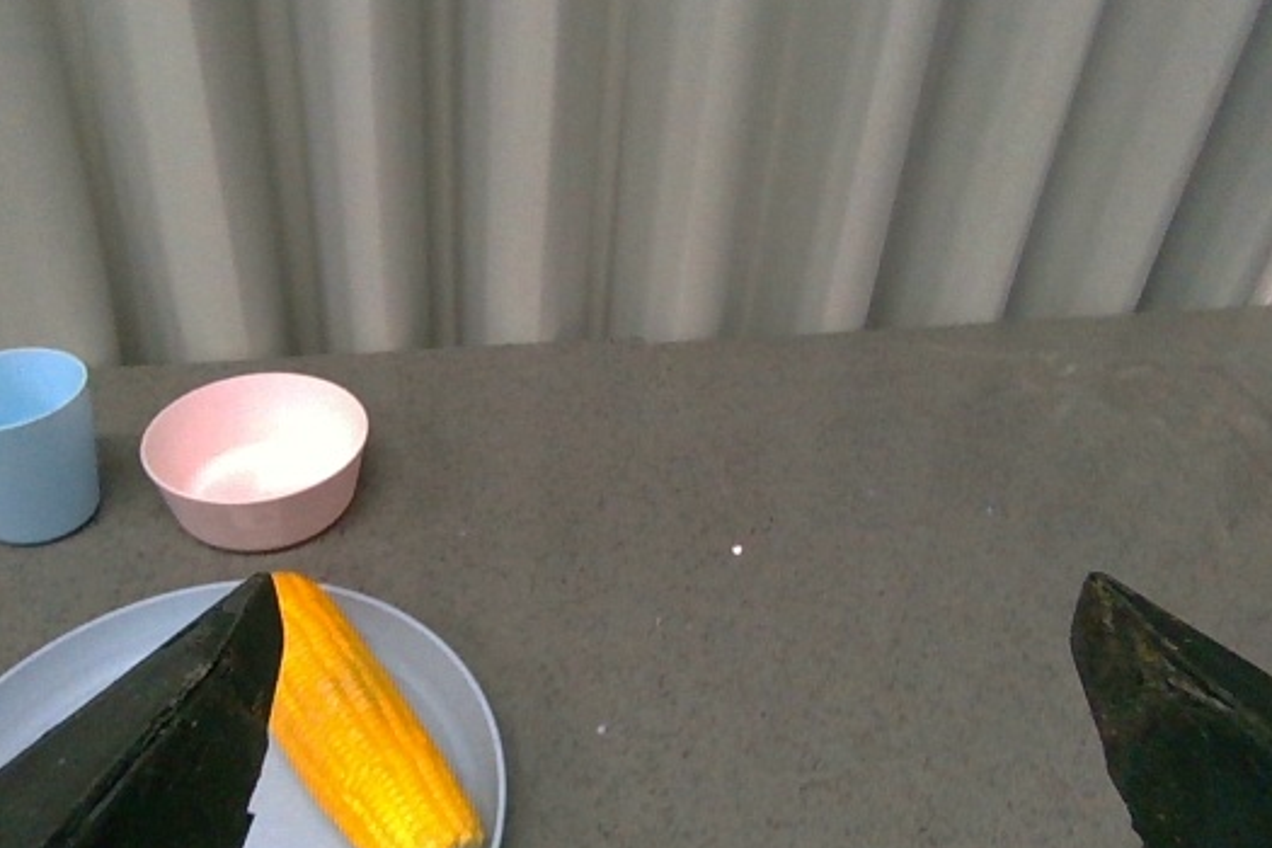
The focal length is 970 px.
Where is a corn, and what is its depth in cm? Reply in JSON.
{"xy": [345, 723], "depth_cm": 36.3}
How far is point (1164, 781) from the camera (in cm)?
8.6
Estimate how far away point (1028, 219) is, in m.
0.75
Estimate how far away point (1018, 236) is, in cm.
75.5
